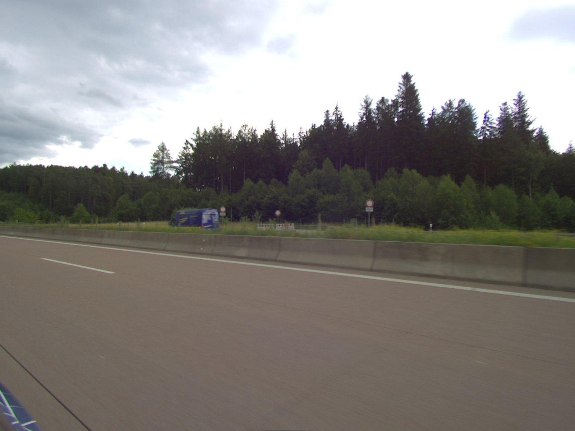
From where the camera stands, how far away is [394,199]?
188 ft

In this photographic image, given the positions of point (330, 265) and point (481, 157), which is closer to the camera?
point (330, 265)

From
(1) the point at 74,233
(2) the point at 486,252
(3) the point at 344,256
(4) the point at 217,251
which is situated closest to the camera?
(2) the point at 486,252

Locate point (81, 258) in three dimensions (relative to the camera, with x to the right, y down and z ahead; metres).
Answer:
(-8.17, 1.66, 14.11)

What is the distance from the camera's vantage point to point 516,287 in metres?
7.48

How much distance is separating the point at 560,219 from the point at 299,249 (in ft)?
179

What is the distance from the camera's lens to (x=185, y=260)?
12.9m

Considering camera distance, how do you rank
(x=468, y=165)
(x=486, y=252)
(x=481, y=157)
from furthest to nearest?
(x=481, y=157)
(x=468, y=165)
(x=486, y=252)

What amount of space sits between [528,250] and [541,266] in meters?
0.40

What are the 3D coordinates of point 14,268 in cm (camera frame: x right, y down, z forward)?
(-856, 162, 1117)

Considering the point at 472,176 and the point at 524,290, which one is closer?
the point at 524,290

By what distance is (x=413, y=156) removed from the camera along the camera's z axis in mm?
74326

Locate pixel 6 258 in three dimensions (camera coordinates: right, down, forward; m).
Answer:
(-11.33, 1.69, 14.34)

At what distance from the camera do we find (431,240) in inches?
365

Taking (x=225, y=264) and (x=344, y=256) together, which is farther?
(x=225, y=264)

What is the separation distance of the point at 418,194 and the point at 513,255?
5045 cm

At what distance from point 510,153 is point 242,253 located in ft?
244

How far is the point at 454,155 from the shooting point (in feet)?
236

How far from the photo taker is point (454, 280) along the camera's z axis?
8.24 m

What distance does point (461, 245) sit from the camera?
28.0 feet

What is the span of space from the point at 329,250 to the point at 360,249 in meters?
1.07

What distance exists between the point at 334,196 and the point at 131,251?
58.7 metres

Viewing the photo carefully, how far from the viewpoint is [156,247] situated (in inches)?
674
